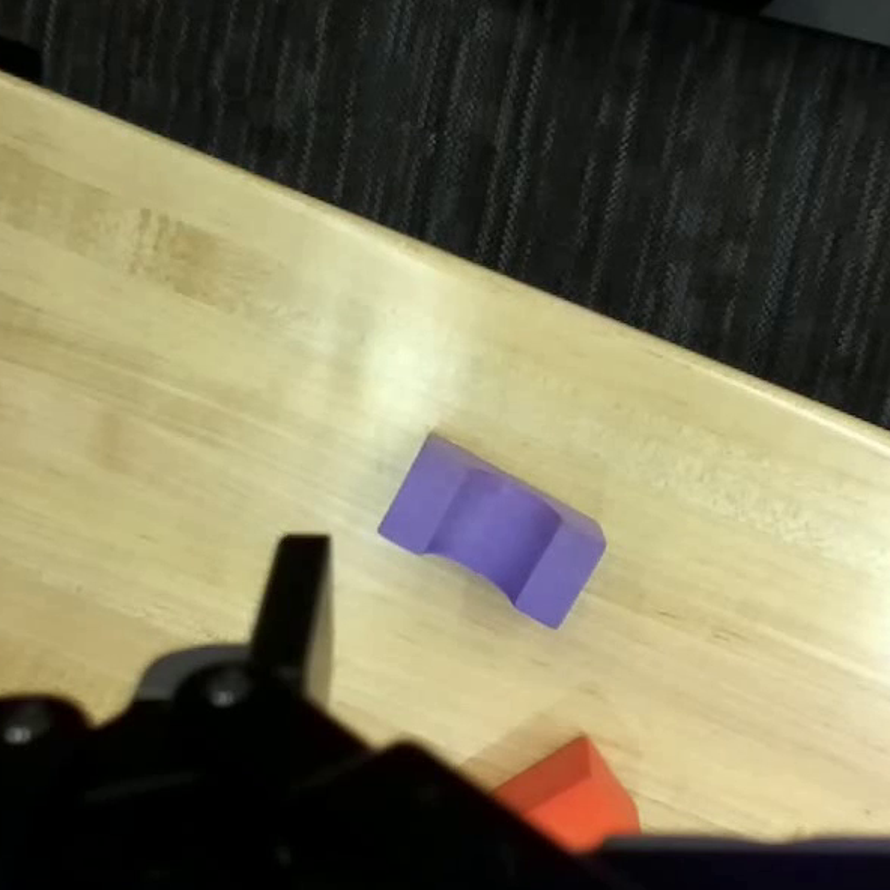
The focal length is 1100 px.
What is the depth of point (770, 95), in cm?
130.3
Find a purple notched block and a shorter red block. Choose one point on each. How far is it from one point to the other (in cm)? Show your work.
Purple notched block: at (471, 516), depth ≈ 41.1 cm
Shorter red block: at (564, 794), depth ≈ 40.9 cm
Difference across the image ≈ 10.9 cm
Depth difference = 41.1 - 40.9 = 0.2 cm
Total distance = √(difference across the image² + depth difference²) = √(10.9² + 0.2²) = 10.9 cm
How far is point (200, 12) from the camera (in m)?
1.311
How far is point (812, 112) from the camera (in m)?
1.304
